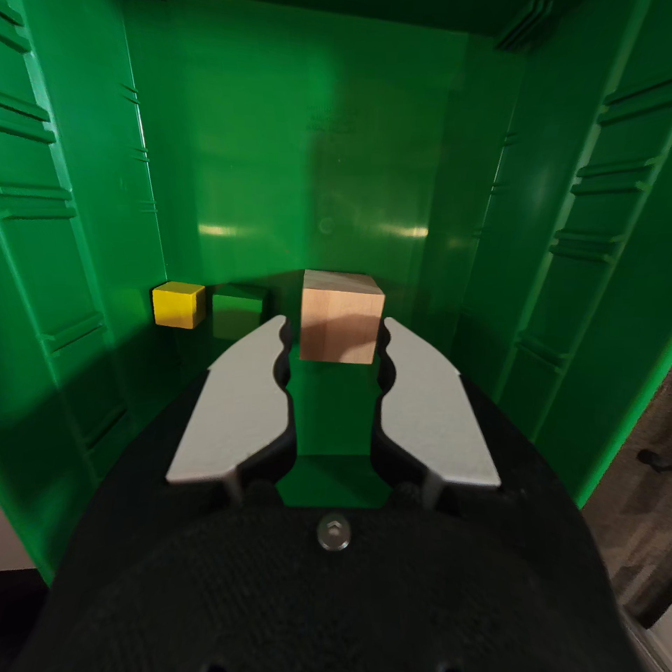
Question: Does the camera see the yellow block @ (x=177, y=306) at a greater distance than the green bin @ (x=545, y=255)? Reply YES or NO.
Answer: YES

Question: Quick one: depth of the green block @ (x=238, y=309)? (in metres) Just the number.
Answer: 0.148

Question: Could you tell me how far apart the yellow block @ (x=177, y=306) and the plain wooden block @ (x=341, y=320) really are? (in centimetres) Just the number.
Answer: 8.9

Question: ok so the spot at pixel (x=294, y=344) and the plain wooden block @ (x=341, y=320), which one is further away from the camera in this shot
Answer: spot at pixel (x=294, y=344)

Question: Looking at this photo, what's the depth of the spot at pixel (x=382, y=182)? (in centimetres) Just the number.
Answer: 15.3

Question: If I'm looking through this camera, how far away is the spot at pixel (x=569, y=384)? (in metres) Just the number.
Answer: 0.117

